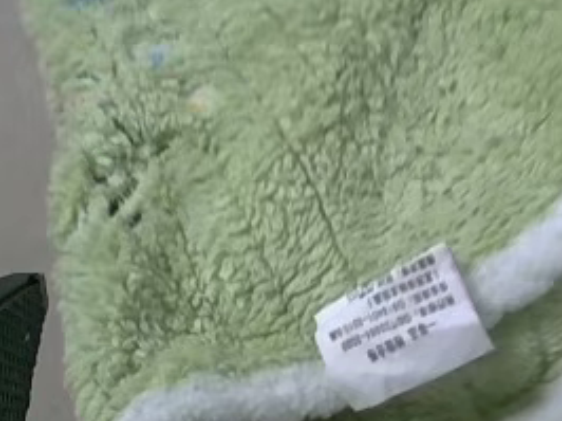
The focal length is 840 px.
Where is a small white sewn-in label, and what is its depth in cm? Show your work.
Location: (406, 333)
Edge pixels: (324, 364), (469, 296)
Size in pixels = √((469 − 324)² + (364 − 296)²) = 160 px
True size ≈ 2.4 cm
Depth = focal length × true size / size in pixels = 840 × 2.4 / 160 = 12.6 cm
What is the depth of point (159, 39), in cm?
17.5
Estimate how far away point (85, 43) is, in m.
0.177
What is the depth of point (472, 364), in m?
0.131
